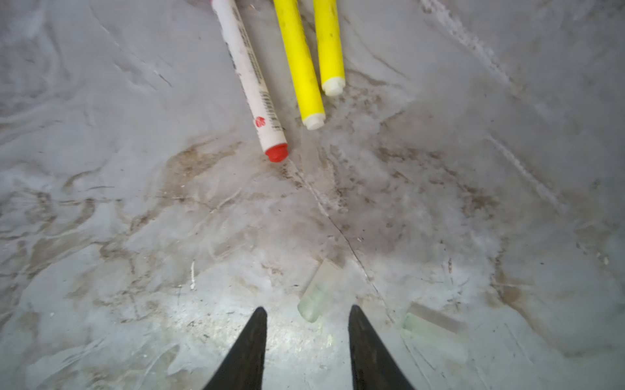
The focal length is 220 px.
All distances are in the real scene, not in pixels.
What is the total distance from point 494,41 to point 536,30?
0.027 meters

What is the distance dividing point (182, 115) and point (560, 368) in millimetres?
300

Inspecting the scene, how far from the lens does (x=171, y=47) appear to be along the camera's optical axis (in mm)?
157

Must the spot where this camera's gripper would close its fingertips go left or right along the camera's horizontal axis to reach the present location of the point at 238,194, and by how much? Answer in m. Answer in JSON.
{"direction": "left", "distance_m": 0.048}

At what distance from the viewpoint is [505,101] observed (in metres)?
0.146

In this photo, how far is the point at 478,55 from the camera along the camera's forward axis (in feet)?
0.481

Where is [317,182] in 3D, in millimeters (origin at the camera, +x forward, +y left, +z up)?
(151, -7, 7)

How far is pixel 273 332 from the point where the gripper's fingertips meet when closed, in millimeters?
74

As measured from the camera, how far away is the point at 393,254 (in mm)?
148

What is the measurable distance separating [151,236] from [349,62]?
0.181 m

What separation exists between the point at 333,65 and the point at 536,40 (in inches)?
5.40

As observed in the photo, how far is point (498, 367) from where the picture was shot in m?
0.144

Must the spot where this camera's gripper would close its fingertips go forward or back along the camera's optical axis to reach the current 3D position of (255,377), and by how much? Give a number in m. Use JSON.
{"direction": "back", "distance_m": 0.019}

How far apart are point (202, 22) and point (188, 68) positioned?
33 mm

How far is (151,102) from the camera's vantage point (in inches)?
6.21

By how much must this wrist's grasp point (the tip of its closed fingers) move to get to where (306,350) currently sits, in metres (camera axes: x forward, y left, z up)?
(0.057, 0.000, -0.051)

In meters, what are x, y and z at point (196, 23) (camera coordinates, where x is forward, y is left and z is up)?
(0.157, 0.080, 0.113)

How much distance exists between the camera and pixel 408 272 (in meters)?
0.148

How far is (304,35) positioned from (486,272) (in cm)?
18.9

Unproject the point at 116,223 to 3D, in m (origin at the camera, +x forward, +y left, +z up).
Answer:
(0.159, 0.139, -0.021)

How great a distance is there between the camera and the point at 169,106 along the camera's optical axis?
6.19 inches

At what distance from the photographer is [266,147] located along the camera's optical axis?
0.455ft
